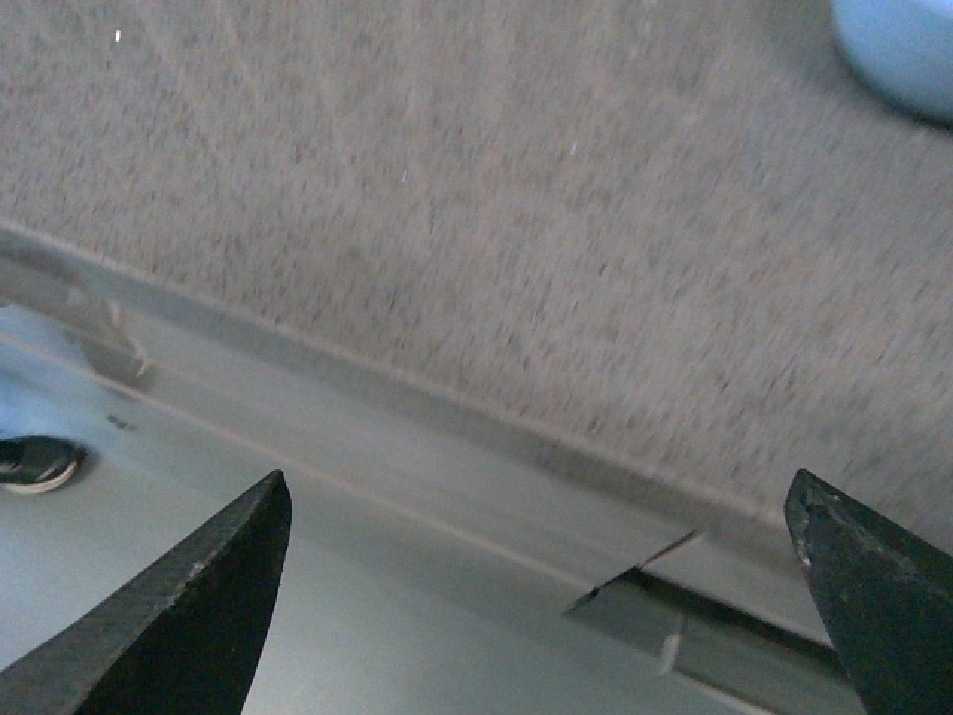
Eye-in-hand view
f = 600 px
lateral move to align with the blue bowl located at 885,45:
right: 150 millimetres
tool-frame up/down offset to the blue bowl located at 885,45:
up: 63 millimetres
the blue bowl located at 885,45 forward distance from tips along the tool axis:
182 millimetres
